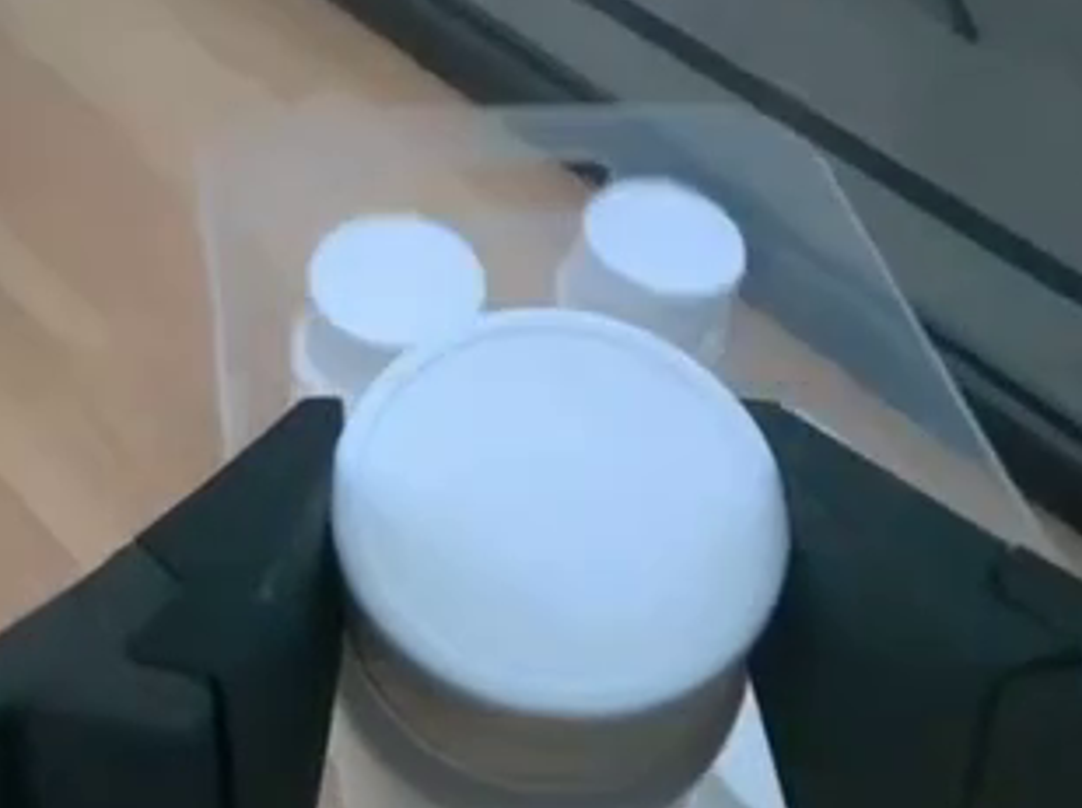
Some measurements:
Using a camera frame where z increases straight out from the lens, is the z value of the white cap at [397, 278] smaller than that of the round cap at [562, 522]?
no
If this photo were mirrored horizontally, which would appear on the left, the round cap at [562, 522] or the white cap at [397, 278]?
the round cap
To move the view from the white cap at [397, 278] over to the round cap at [562, 522], should the frame pan left or right?
right
Moving straight at a fixed speed, which of the round cap at [562, 522] or the white cap at [397, 278] would take the camera more seconds to touch?
the white cap
